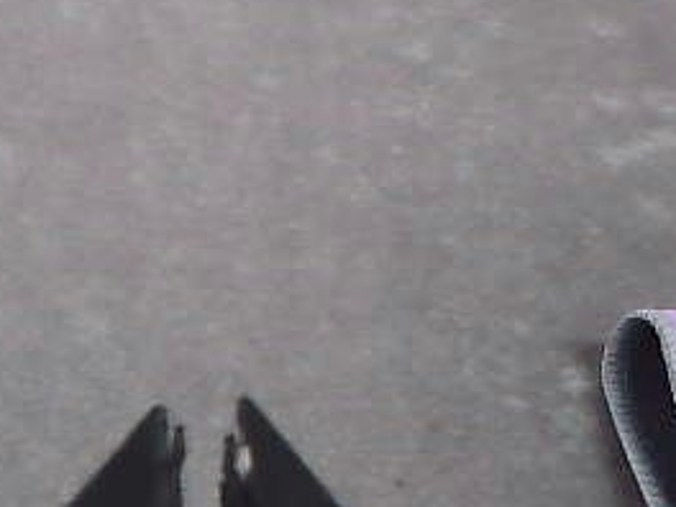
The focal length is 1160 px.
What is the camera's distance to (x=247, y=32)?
410 millimetres

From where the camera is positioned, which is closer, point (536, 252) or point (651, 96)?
point (536, 252)

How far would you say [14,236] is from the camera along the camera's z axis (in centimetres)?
30.5

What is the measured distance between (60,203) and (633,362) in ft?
0.508

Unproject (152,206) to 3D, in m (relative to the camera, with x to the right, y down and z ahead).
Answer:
(-0.052, -0.013, 0.325)

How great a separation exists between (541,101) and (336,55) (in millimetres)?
71

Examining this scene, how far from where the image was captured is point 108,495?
103 millimetres

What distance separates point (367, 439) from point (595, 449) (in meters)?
0.054

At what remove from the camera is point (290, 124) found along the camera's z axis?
0.369m

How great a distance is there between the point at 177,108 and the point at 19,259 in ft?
0.291

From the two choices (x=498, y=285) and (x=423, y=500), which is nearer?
(x=423, y=500)

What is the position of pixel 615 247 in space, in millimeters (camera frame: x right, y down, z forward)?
(79, -2, 348)

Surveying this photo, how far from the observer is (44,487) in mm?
245

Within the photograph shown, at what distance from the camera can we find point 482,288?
1.061 ft

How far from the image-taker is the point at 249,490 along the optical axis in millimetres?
106

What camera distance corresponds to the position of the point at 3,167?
1.069 ft

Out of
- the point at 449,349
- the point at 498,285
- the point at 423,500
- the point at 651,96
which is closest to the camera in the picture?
the point at 423,500

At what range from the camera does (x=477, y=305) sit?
31.7 centimetres

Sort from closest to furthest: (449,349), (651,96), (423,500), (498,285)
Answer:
(423,500) < (449,349) < (498,285) < (651,96)

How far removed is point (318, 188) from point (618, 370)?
10.0 centimetres

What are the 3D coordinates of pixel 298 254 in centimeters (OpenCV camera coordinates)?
(-1.1, 0.0, 32.0)

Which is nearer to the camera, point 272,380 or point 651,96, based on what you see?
point 272,380
